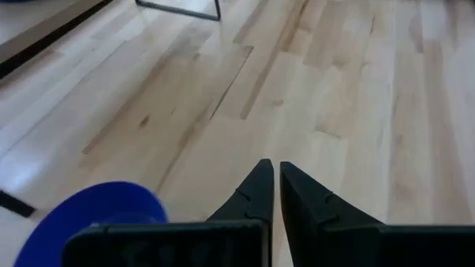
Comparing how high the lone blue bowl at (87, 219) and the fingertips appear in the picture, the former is lower.
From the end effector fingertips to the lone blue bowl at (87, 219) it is 22.4 centimeters.
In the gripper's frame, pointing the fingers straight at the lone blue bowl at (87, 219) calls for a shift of 17.0 centimeters to the left and 10.8 centimeters down.
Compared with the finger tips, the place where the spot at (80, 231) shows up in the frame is lower.
